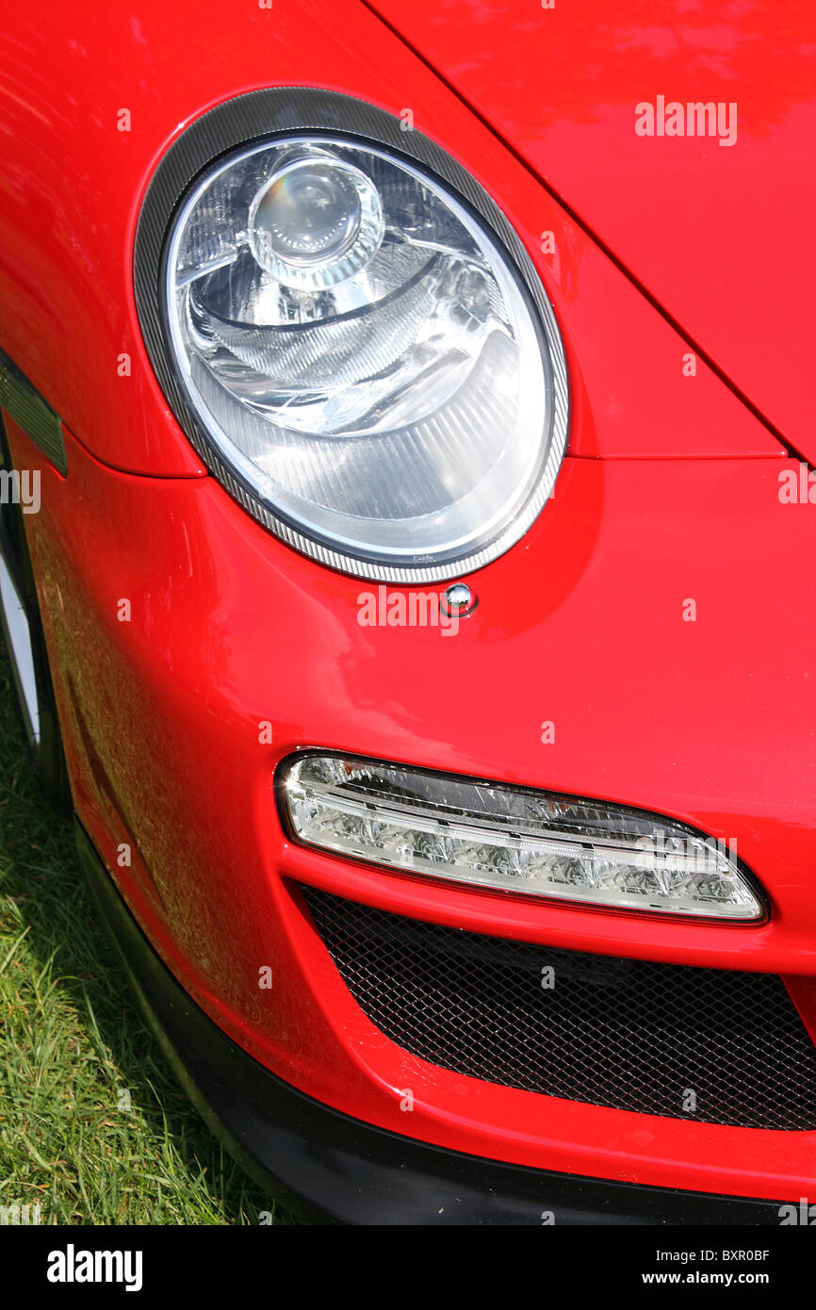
What's the camera depth reading for the black headlight surround? Roughly is fine. Tell me briefly. Looks like 100 centimeters.
Distance of the headlight at pixel (360, 342) from camera < 200 centimeters? yes
The surface at (227, 1118) — depth? Roughly is fine. Tell me briefly. 105 centimeters.
